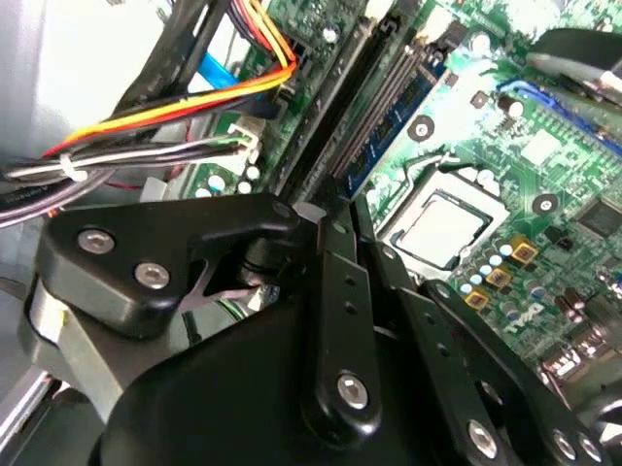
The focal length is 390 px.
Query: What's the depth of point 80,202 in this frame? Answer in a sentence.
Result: It's about 21.1 cm away.
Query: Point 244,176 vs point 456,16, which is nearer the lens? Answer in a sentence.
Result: Point 456,16 is closer.
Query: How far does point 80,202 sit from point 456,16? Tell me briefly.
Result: Best guess: 20.5 cm.
